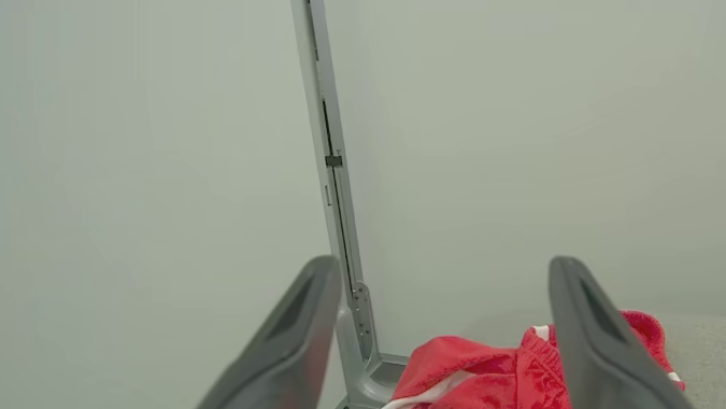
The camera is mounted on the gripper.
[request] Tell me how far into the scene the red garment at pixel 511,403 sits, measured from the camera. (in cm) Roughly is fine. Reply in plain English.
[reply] Measured from the camera, the red garment at pixel 511,403 is 34 centimeters away.
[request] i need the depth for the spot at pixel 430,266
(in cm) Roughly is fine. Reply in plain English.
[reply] From where the picture was taken, the spot at pixel 430,266 is about 97 centimeters away.
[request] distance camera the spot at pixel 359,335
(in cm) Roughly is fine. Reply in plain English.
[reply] The depth of the spot at pixel 359,335 is 105 centimeters.
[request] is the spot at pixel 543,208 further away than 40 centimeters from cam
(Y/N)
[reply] Y.
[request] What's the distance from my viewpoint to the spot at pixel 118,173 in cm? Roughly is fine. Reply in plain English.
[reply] The spot at pixel 118,173 appears at a camera distance of 57 centimeters.
